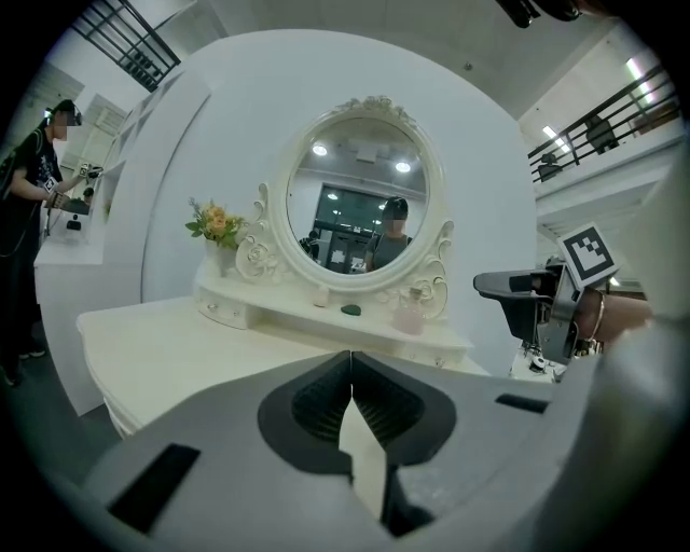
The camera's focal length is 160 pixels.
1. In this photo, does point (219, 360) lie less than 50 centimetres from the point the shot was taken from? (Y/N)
Y
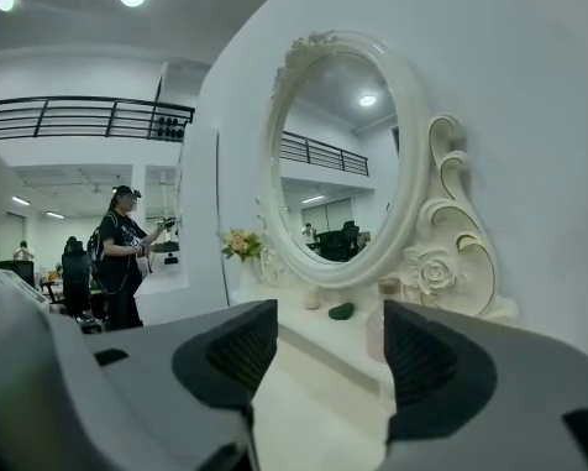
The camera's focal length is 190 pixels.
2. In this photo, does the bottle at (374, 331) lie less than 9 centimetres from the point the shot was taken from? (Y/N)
N
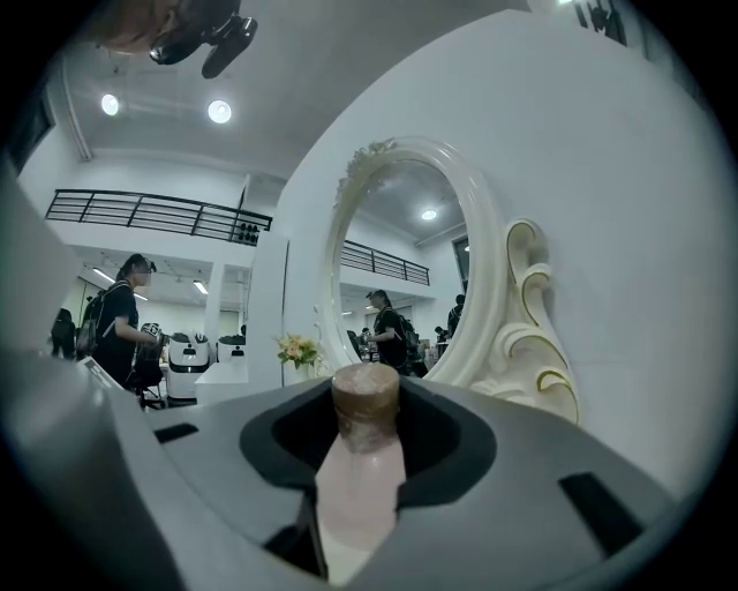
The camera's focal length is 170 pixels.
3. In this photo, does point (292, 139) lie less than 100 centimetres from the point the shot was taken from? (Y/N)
N
